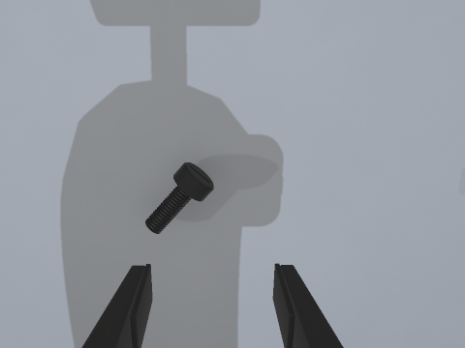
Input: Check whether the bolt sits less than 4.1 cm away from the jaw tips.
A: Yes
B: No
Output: B: No
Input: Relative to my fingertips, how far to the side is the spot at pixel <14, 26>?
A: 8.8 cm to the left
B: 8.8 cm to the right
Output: A: 8.8 cm to the left
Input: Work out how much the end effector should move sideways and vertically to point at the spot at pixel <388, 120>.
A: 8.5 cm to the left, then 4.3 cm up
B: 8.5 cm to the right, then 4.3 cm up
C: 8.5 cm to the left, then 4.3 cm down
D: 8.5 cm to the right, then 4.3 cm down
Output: B: 8.5 cm to the right, then 4.3 cm up
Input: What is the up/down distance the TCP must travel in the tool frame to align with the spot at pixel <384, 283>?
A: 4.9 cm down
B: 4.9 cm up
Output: A: 4.9 cm down
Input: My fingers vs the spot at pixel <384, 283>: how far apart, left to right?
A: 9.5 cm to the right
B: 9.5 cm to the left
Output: A: 9.5 cm to the right
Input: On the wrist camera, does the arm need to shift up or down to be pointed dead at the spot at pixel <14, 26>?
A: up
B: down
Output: A: up
